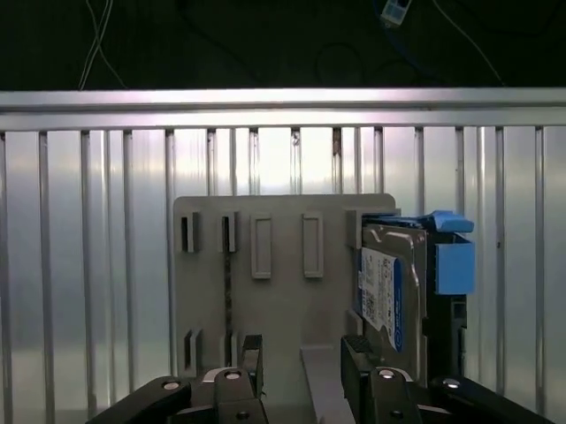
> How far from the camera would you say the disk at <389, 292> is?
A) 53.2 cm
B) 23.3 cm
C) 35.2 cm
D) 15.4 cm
B
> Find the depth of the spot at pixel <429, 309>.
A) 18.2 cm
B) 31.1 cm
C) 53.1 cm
A
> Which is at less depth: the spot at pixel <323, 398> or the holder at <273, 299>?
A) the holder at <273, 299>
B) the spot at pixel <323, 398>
B
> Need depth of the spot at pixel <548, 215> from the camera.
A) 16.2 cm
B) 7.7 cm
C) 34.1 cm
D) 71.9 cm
C
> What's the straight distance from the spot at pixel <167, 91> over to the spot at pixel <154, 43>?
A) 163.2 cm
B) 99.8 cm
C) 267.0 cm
B
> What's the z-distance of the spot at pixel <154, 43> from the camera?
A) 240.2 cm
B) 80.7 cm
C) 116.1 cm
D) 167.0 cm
C
